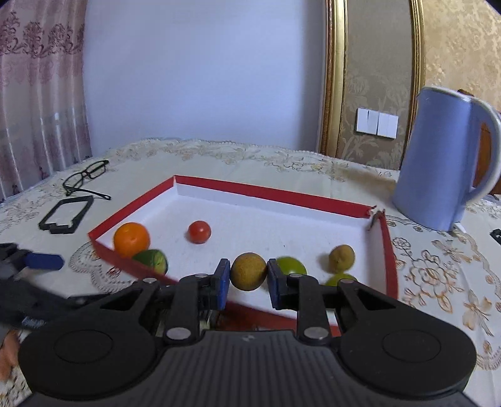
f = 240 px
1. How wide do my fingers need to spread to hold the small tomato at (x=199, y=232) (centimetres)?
It's about 2.6 cm across.
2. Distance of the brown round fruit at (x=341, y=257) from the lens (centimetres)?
The camera is 21.7 cm from the brown round fruit at (x=341, y=257).
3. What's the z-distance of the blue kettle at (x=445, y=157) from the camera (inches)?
It's 10.0 in away.
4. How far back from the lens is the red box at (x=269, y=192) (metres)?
That's 0.323 m.
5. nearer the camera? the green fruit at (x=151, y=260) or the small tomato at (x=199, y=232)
The green fruit is the nearer one.
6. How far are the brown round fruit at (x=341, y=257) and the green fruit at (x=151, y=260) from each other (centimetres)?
18.5 cm or so.
